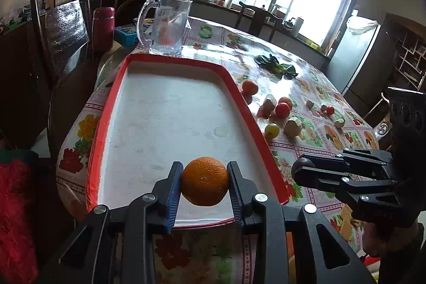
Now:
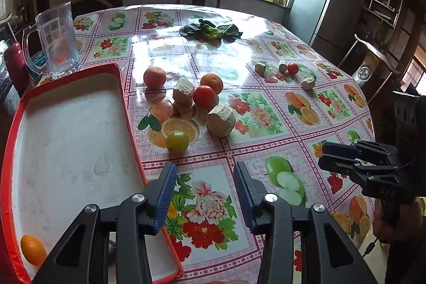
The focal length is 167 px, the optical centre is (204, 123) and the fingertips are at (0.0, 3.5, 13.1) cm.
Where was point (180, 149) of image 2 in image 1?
[273, 136]
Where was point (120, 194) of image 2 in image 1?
[237, 152]
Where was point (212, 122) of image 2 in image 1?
[290, 125]
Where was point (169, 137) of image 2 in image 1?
[270, 126]
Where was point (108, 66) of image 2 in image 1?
[217, 66]
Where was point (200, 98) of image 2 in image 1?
[281, 110]
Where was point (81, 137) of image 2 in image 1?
[197, 108]
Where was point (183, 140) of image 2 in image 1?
[277, 131]
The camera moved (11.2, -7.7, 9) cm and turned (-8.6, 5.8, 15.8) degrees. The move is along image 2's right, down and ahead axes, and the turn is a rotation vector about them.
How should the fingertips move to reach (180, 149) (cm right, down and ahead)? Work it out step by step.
Match in image 1: (273, 136)
Lens distortion: too large to triangulate
Estimated depth ≈ 17.8 cm
Right of the camera = (x − centre x) × depth / focal length = (180 − 204) × 17.8 / 167 = -2.6 cm
Down from the camera = (y − centre y) × depth / focal length = (149 − 123) × 17.8 / 167 = 2.8 cm
Offset = (right, down, depth) − fingertips = (-2.6, 2.8, 17.8) − (0.0, 3.5, 13.1) = (-2.6, -0.7, 4.7) cm
If I closed now, would that point be between the fingertips? no
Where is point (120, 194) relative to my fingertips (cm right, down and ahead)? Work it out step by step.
Match in image 1: (237, 152)
Lens distortion: too large to triangulate
Estimated depth ≈ 14.4 cm
Right of the camera ≈ -8.6 cm
Down from the camera ≈ 7.3 cm
Offset = (right, down, depth) − fingertips = (-8.6, 7.3, 14.4) − (0.0, 3.5, 13.1) = (-8.6, 3.8, 1.3) cm
If I closed now, would that point be between the fingertips? no
